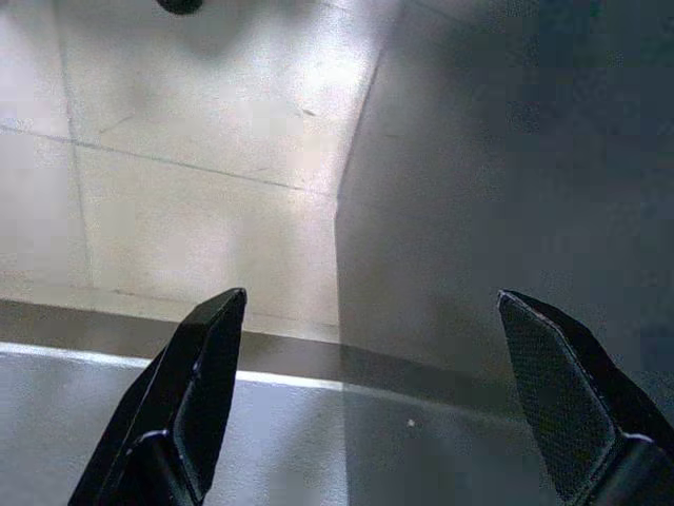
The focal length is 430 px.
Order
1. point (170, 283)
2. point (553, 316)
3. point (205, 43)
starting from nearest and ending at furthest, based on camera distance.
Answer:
point (553, 316) < point (205, 43) < point (170, 283)

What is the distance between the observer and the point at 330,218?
0.73 metres

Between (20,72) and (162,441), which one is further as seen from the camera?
(20,72)

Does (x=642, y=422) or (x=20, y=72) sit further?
(x=20, y=72)

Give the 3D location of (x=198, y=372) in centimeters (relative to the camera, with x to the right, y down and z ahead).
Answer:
(-2.5, 2.3, 7.8)

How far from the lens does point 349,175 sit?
24.22 inches

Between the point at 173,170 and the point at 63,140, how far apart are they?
0.530 ft

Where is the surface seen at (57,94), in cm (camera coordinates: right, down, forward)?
(-39.9, -21.9, 60.5)

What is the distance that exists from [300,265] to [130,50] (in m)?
0.42

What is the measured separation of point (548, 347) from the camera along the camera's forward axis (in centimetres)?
9.0

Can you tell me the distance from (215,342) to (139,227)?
702 mm

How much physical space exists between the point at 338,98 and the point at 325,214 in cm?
19.3

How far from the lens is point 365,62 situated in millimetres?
593

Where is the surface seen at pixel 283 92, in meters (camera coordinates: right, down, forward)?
(-0.077, -0.224, 0.611)

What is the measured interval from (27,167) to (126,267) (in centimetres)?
21.4

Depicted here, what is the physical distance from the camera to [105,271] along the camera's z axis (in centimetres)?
75.4

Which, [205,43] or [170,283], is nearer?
[205,43]

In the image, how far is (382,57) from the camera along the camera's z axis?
577 millimetres

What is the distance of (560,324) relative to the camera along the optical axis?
3.52 inches

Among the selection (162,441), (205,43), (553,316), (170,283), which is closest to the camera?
(162,441)

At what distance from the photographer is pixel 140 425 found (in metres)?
0.07

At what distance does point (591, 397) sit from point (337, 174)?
24.90 inches

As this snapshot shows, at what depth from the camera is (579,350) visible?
83mm
